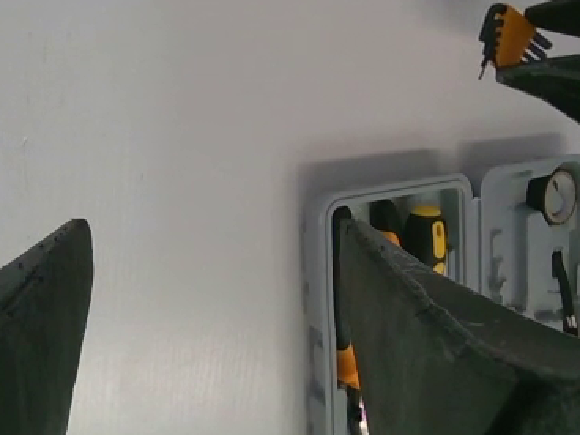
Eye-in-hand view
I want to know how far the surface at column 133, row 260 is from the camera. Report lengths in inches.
Its depth is about 12.1 in.
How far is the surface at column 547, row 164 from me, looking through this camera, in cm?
The surface at column 547, row 164 sits about 45.2 cm away.
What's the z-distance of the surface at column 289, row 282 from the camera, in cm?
36.3 cm from the camera.
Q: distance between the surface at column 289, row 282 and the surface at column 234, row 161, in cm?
Estimated: 8.1 cm.
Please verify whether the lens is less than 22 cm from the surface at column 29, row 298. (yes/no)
Yes.
